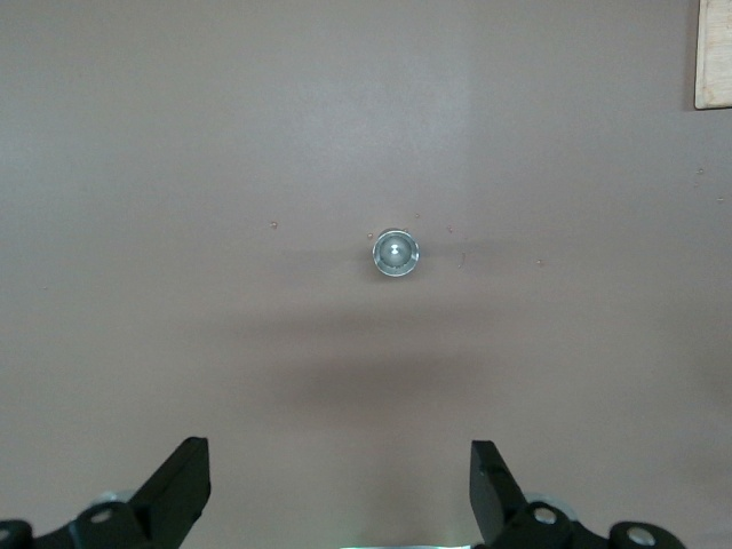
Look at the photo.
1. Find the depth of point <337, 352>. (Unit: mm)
Roughly 607 mm.
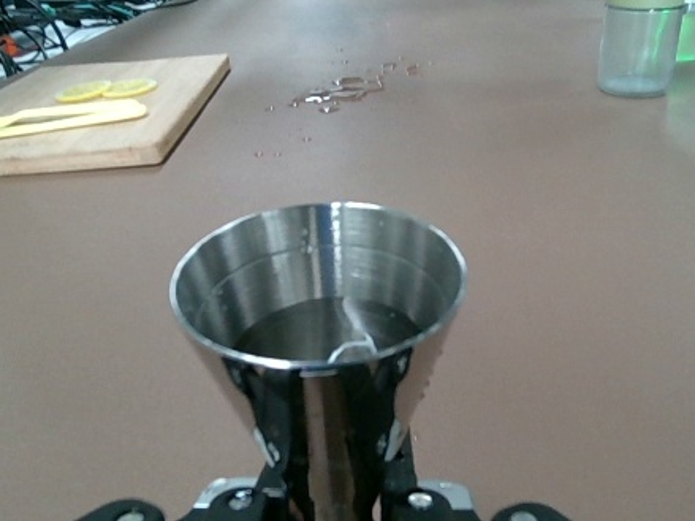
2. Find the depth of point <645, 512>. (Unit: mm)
Roughly 201 mm.
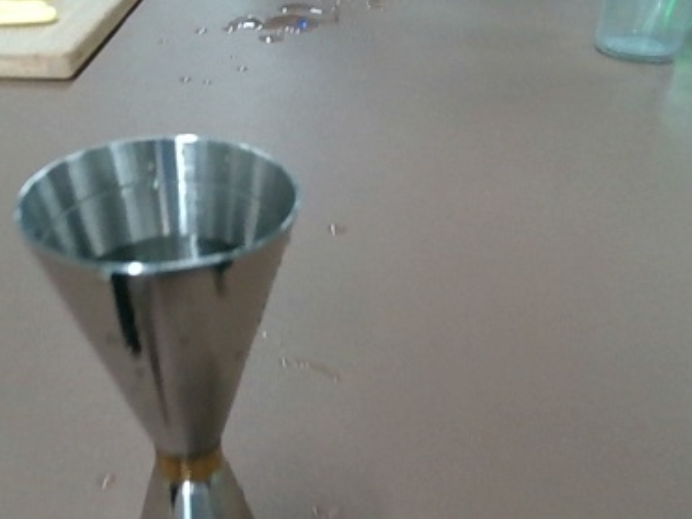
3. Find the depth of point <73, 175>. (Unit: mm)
Roughly 126 mm.
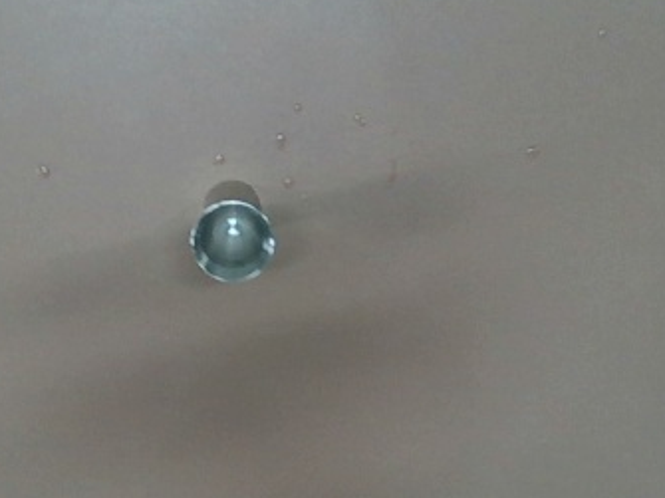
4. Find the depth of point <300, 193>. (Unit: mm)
Roughly 560 mm.
